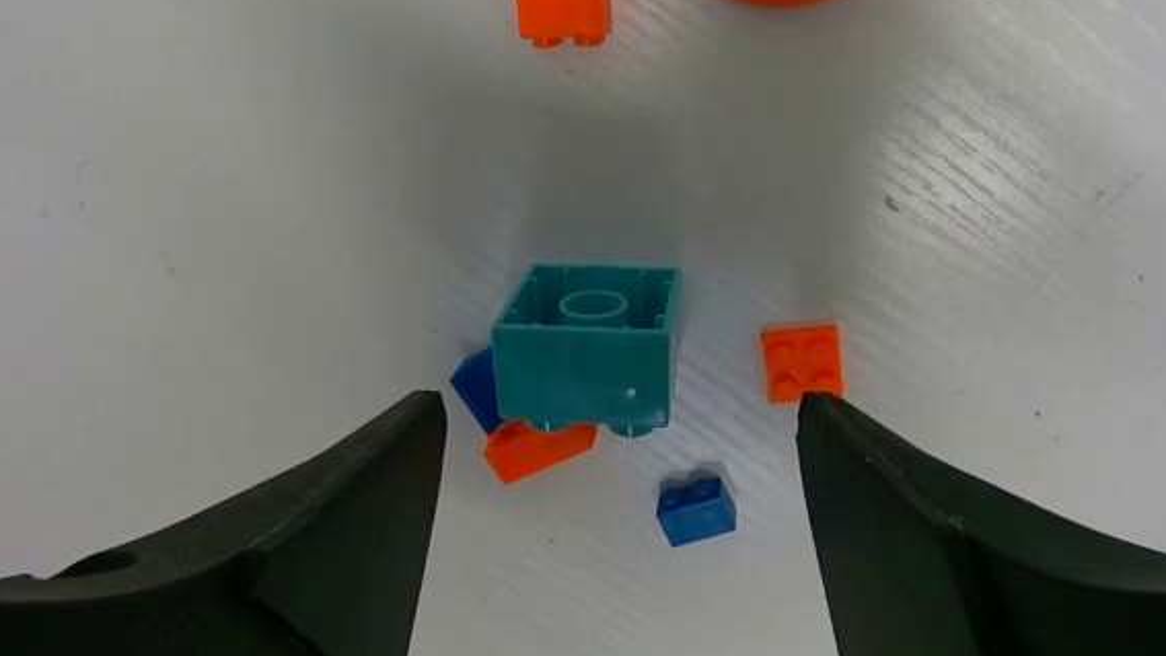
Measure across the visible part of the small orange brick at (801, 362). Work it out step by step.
Real span ≈ 1.6 cm
Endpoints: (765, 366), (841, 358)
Span in pixels = √((841 - 765)² + (366 - 358)²) = 76 px
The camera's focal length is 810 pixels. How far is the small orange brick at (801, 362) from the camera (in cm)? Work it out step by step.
Depth = focal length · real span / span in pixels = 810 · 1.6 / 76 = 17.1 cm
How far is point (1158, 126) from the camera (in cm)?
14.5
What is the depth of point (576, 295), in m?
0.159
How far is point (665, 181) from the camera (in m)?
0.160
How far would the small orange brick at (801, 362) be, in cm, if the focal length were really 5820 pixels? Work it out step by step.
Depth = focal length · real span / span in pixels = 5820 · 1.6 / 76 = 122.5 cm
